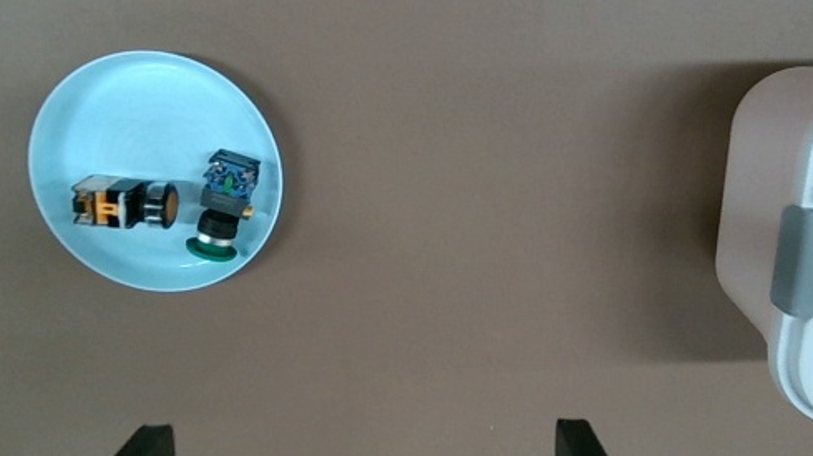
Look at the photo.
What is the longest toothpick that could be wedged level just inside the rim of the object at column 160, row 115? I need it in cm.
18 centimeters

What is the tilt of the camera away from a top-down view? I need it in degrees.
20°

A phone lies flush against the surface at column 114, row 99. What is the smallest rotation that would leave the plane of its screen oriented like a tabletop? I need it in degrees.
4°

